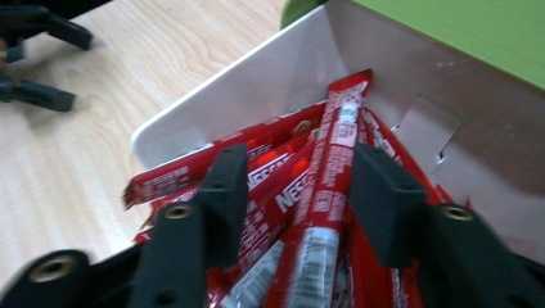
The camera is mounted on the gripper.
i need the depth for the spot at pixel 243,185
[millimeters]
87 millimeters

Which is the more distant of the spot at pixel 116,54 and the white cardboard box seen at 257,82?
the spot at pixel 116,54

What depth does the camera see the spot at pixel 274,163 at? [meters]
0.132 meters

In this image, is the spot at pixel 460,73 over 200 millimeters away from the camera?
nope

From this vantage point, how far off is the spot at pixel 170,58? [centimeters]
30.2 centimeters

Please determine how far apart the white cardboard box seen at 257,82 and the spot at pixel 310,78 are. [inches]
1.6 inches

